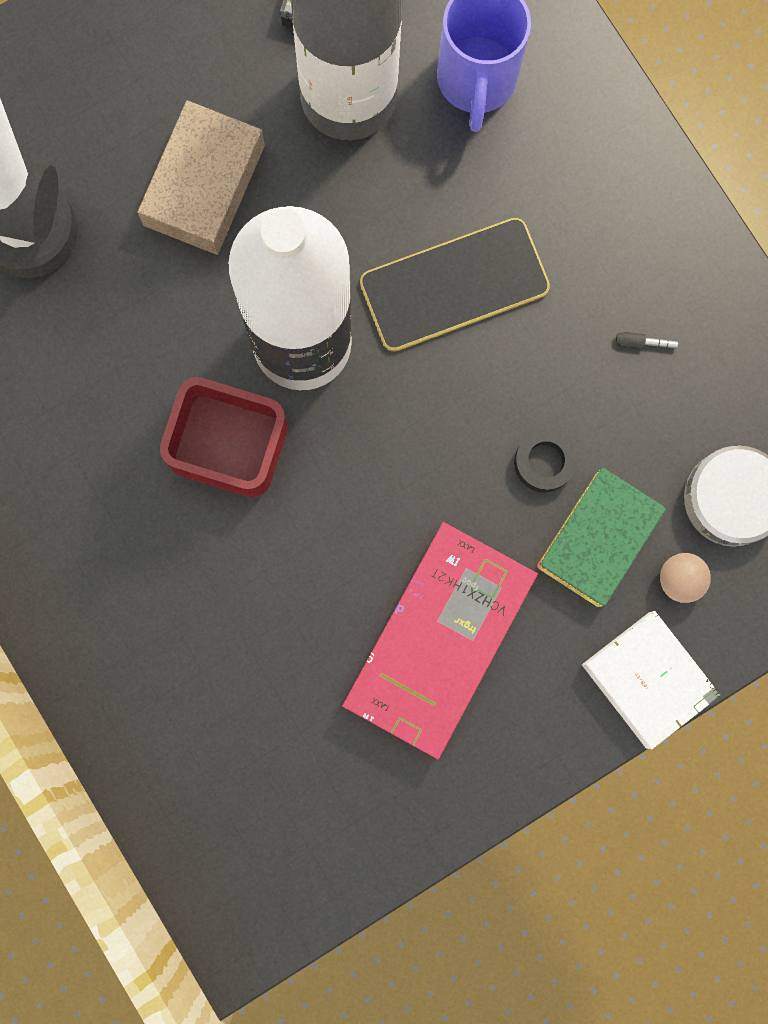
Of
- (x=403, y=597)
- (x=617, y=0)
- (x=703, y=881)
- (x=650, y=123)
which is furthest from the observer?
(x=617, y=0)

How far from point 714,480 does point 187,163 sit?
1.754 ft

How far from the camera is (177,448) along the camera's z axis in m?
1.250

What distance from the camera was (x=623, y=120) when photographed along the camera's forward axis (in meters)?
1.300

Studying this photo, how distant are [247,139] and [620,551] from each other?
19.10 inches

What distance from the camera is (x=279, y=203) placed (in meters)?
1.285

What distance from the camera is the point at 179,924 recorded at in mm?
1206

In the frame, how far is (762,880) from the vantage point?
6.852 feet

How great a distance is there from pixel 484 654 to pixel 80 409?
415mm

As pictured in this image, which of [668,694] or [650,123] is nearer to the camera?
[668,694]

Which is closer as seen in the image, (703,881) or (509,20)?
(509,20)

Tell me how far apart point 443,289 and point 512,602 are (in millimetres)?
287

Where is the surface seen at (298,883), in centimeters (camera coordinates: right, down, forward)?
(-7.3, 31.6, 121.1)

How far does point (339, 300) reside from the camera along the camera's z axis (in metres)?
1.045

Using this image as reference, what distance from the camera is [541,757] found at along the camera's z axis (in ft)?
4.028

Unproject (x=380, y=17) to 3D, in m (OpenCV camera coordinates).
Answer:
(-0.003, -0.373, 1.075)

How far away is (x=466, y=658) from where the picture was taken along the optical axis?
1.201m
